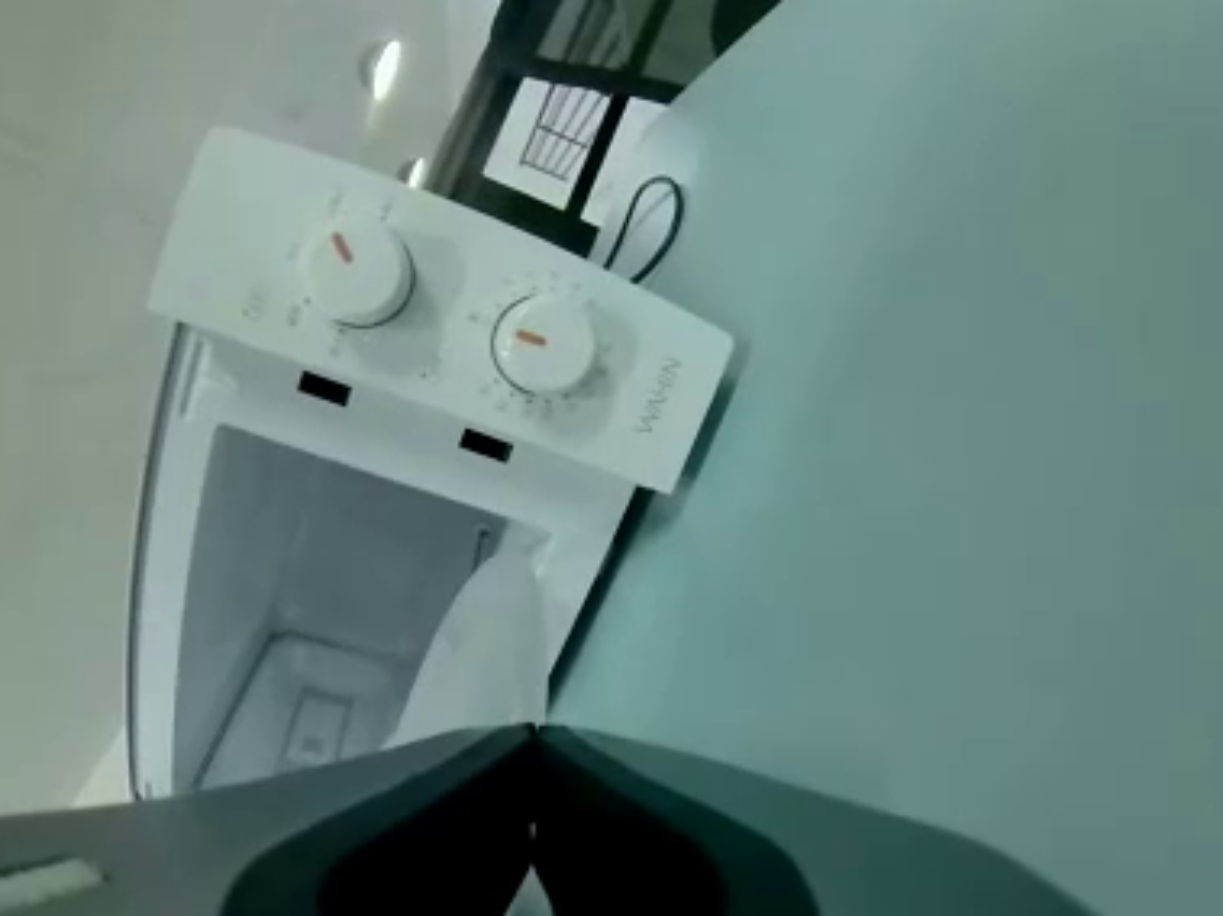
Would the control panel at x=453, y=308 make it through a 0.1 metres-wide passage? Yes.
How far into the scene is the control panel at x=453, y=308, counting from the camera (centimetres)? 19.6
